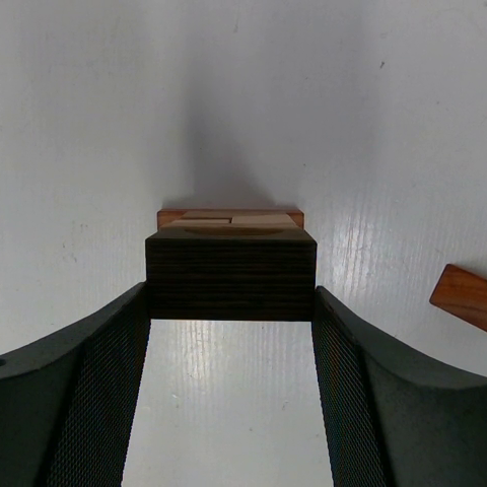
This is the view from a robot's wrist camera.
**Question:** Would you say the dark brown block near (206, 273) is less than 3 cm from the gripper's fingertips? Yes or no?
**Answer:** yes

